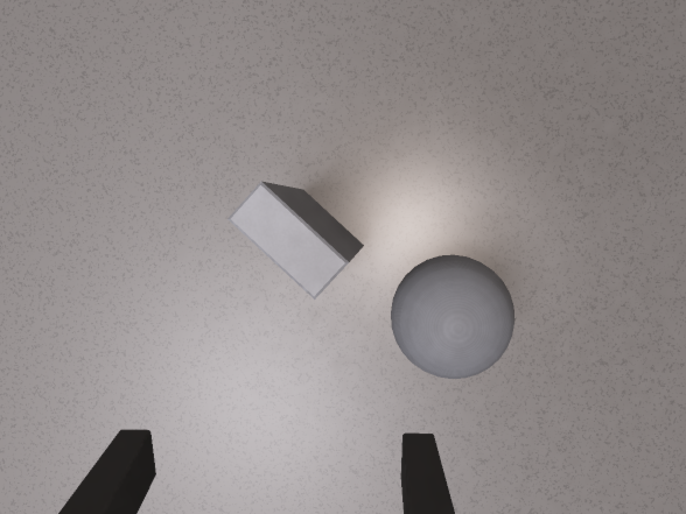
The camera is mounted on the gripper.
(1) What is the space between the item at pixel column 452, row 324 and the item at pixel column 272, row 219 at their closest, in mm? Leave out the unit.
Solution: 20
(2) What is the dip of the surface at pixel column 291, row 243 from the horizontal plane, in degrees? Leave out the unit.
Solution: 0
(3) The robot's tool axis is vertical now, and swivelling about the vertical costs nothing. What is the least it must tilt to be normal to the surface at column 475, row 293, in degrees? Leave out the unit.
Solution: 36
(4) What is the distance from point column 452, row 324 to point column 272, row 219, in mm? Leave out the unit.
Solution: 73
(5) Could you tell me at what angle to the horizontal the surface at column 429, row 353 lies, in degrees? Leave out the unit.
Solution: 37
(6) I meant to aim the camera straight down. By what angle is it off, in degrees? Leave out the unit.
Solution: 7
